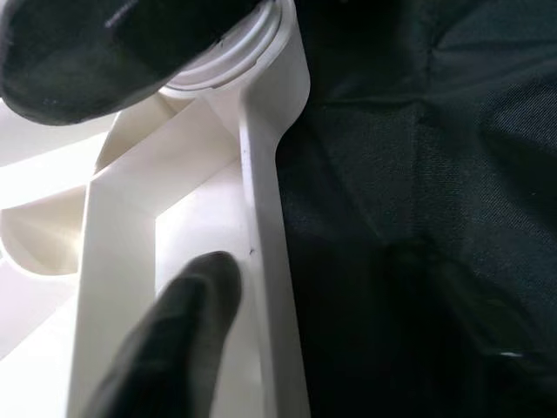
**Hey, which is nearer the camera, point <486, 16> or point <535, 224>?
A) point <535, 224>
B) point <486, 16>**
A

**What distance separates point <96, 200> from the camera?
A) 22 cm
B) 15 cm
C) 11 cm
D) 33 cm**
C

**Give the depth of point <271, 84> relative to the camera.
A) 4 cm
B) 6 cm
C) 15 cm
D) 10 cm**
D

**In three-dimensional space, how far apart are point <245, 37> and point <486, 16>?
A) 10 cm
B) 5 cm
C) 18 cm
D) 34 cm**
A

